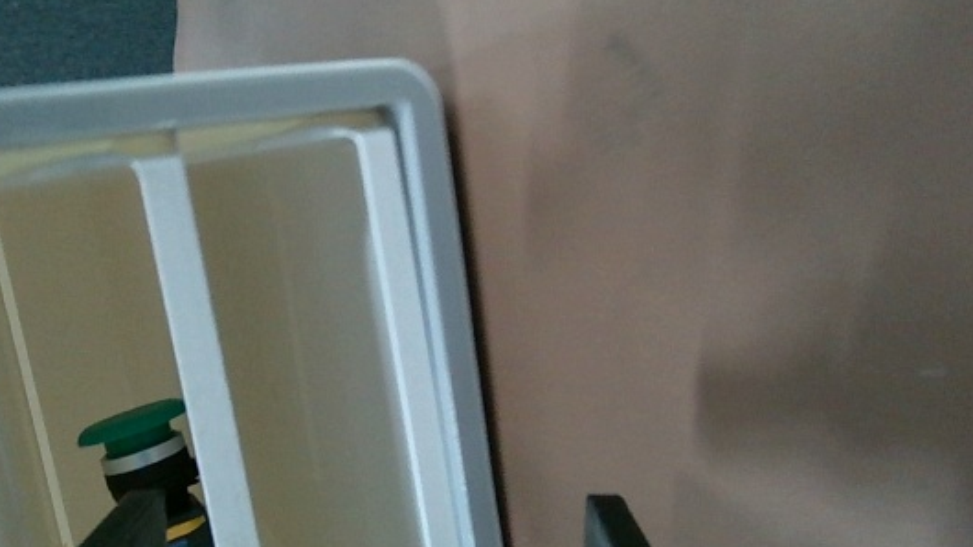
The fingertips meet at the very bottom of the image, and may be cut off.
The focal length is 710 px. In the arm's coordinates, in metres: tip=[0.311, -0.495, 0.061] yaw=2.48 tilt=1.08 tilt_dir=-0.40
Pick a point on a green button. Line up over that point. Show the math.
Green button: at (134, 430)
Spot straight below the gripper: (596, 450)
Error right in the image ≈ -0.119 m
Error up in the image ≈ -0.023 m (as if seen from straight overhead; perspective puts the point's pixel above the landing spot)
Image right, in the arm's axes = (cos(yaw), sin(yaw)) = (cos(2.48), sin(2.48)) = (-0.789, 0.614)
Image up, in the arm's axes = (-sin(yaw), cos(yaw)) = (-0.614, -0.789)
Move = error right × image right + error up × image up = -0.119 × (-0.789, 0.614) + (-0.023) × (-0.614, -0.789) = (0.108, -0.055) m
New position = tip + move = (0.311, -0.495) + (0.108, -0.055) = (0.419, -0.550) m
Length of the move = √(0.108² + (-0.055)²) = 0.121 m
Lined up before moving (within 0.02 m)? 0.121 ≥ 0.02, so no
